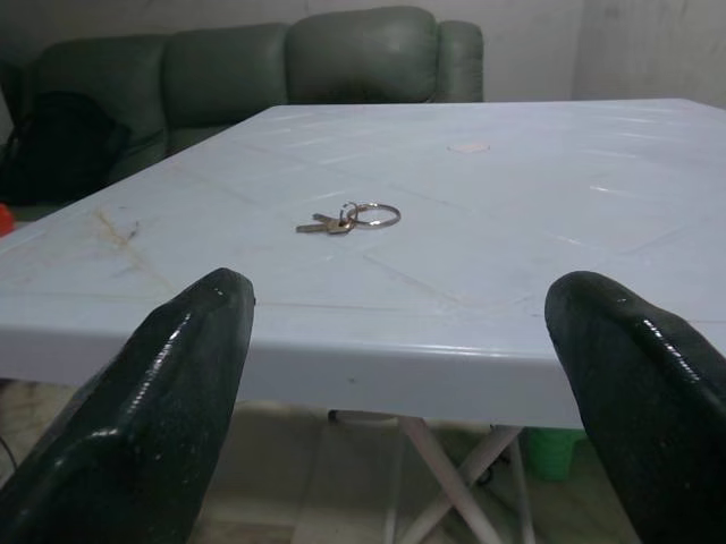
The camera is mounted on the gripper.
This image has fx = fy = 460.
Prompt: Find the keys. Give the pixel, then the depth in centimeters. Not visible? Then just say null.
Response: x=349, y=218, 34.9 cm

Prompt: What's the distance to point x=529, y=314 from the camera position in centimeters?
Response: 22.4 cm

